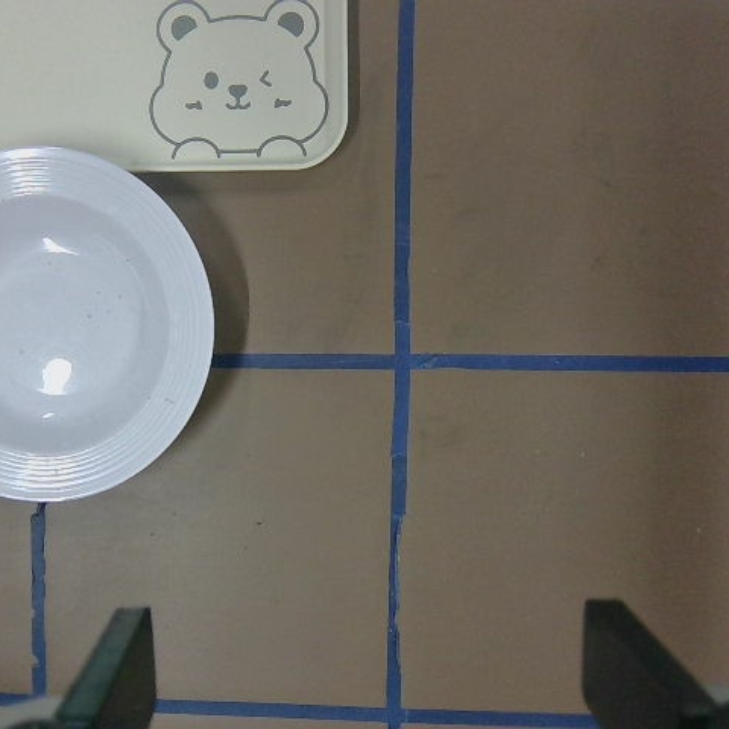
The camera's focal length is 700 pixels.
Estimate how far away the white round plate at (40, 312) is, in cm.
44.1
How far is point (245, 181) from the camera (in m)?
0.461
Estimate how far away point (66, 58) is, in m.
0.460
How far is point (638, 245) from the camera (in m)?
0.451
